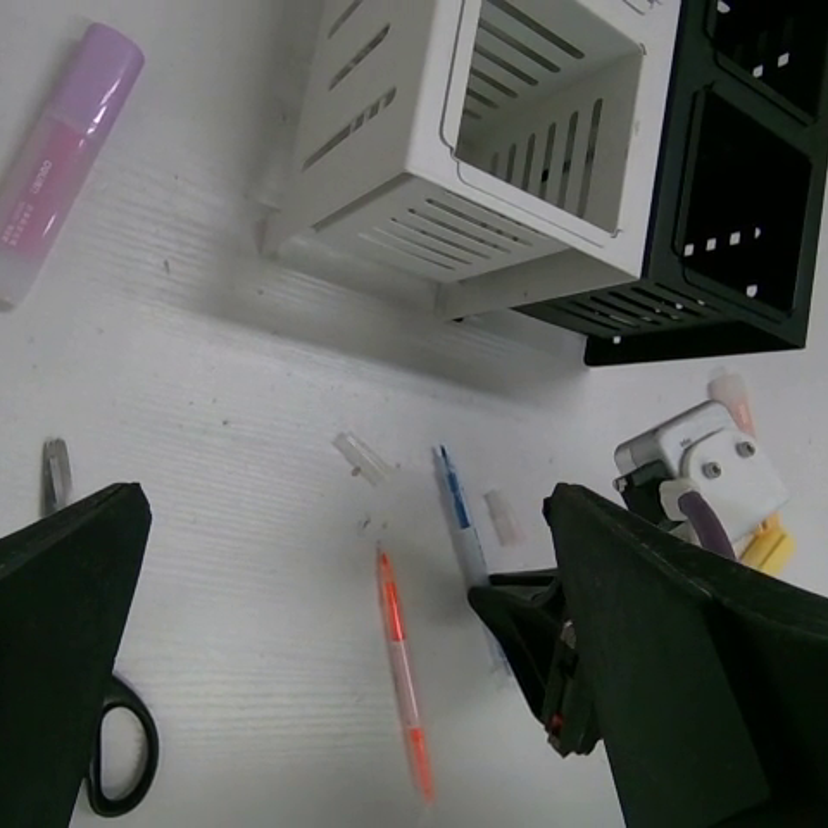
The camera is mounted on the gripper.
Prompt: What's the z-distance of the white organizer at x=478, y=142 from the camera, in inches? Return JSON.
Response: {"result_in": 12.9}

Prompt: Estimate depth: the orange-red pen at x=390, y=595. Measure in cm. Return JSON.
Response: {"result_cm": 34.4}

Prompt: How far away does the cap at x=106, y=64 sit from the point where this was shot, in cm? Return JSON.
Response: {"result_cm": 26.7}

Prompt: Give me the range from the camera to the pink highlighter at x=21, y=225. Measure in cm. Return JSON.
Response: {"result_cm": 25.8}

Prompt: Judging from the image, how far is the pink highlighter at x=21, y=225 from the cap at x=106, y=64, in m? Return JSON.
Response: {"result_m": 0.073}

